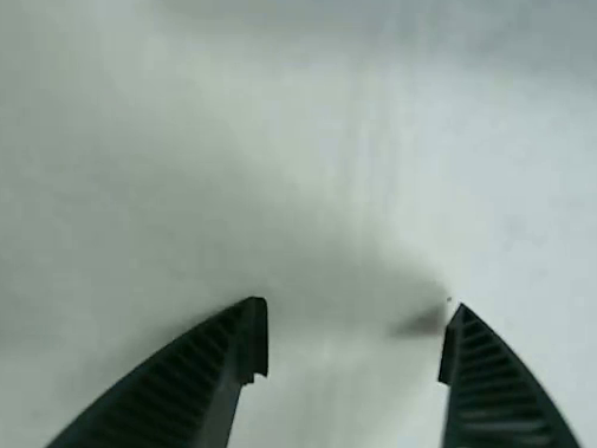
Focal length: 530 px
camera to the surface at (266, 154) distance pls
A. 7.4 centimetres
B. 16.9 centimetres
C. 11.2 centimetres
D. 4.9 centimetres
C
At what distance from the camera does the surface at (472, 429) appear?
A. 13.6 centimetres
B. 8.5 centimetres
B
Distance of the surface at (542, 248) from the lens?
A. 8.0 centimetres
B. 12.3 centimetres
B
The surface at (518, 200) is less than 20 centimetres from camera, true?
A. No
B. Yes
B
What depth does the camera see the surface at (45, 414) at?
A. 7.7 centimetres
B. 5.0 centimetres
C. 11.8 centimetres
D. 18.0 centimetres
C
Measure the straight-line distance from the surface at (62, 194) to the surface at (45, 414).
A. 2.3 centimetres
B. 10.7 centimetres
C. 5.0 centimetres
C
